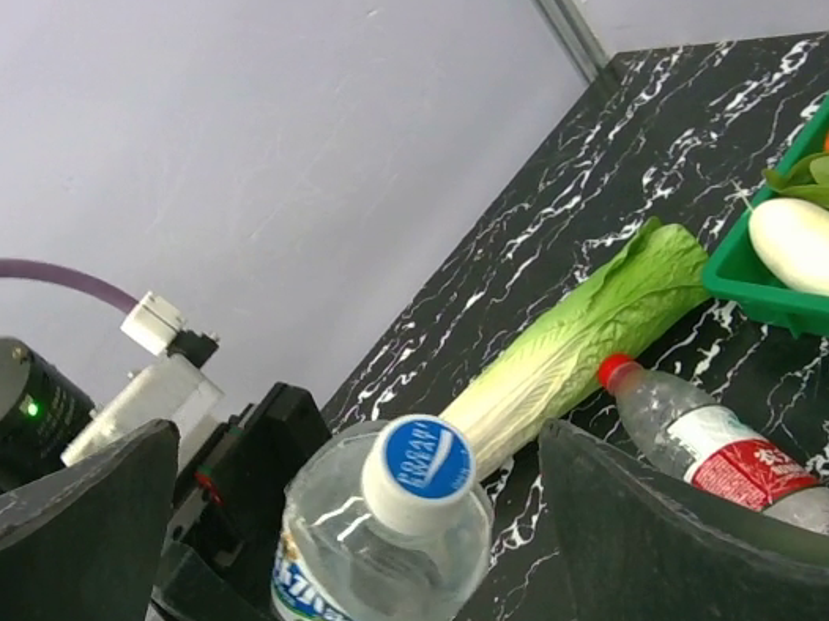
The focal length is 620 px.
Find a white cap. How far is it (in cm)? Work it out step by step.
Position in the image: (420, 462)
Opposite edges: (391, 528), (443, 422)
Apparent size = sqrt((443 - 391)**2 + (528 - 422)**2) = 118 px
True size ~ 3.3 cm
Depth = focal length * true size / apparent size = 620 * 3.3 / 118 = 17.3 cm
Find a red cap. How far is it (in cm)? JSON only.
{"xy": [617, 360], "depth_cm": 49.7}
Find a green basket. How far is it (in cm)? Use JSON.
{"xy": [735, 273], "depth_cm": 46.2}
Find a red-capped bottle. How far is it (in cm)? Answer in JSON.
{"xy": [689, 437], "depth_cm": 40.1}
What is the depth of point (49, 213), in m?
0.693
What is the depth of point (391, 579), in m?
0.189
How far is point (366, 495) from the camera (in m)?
0.179
